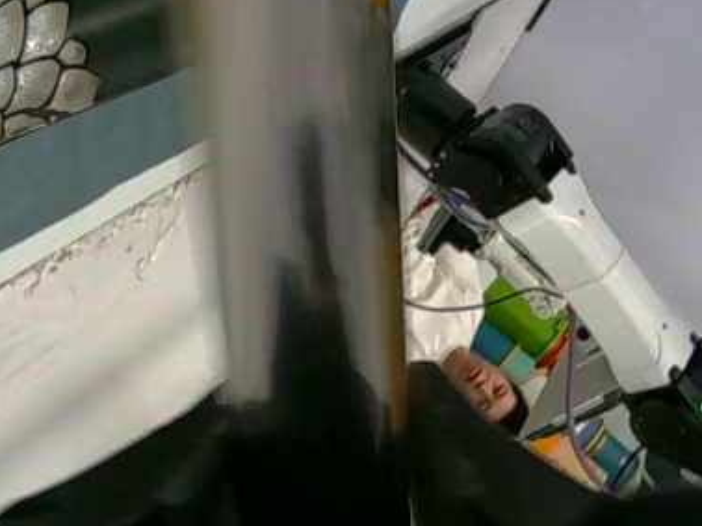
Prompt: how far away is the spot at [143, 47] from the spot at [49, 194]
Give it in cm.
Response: 8.3 centimeters.

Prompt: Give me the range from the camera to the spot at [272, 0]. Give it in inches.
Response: 3.6 inches.

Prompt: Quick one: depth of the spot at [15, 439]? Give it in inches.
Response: 19.4 inches.

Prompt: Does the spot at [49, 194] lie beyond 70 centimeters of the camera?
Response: No.

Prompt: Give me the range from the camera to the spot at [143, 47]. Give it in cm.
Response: 28.6 centimeters.

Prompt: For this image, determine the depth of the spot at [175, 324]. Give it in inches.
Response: 23.4 inches.

